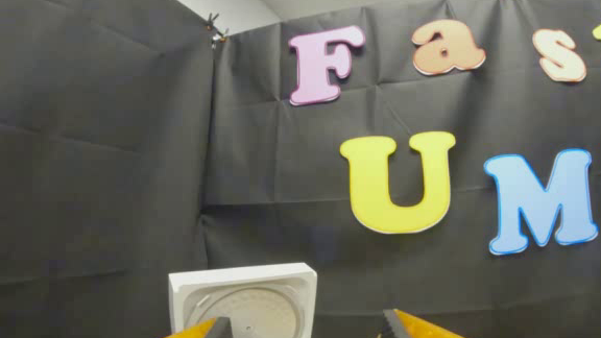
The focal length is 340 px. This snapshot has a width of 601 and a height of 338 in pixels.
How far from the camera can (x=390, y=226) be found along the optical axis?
3.012 feet

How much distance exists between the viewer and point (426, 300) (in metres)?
0.822

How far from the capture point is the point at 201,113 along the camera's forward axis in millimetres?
1333

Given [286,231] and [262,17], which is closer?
[286,231]

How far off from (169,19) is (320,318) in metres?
1.392

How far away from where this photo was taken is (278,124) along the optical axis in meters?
1.188

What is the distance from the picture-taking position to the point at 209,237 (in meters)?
1.158

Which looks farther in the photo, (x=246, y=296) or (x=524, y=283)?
(x=524, y=283)

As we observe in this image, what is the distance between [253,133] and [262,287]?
81.7cm

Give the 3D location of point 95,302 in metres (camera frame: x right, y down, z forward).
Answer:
(-0.565, 0.414, 0.725)

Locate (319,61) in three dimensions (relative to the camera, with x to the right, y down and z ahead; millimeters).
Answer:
(72, -462, 1197)

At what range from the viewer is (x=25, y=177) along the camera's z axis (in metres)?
0.604

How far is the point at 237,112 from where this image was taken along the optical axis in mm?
1285

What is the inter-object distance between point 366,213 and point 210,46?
113.4 cm

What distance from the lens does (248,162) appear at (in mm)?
1186

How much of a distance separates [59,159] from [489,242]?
1.182 metres

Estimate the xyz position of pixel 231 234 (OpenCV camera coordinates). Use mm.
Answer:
(-242, 258, 1125)

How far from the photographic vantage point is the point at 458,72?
3.140ft

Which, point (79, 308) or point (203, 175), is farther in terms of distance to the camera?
point (203, 175)

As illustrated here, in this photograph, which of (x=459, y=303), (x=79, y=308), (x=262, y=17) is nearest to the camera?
(x=79, y=308)

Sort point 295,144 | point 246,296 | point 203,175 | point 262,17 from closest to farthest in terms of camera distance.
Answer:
1. point 246,296
2. point 295,144
3. point 203,175
4. point 262,17

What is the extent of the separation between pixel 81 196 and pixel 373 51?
1.082 m

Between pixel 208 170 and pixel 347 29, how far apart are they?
32.50 inches
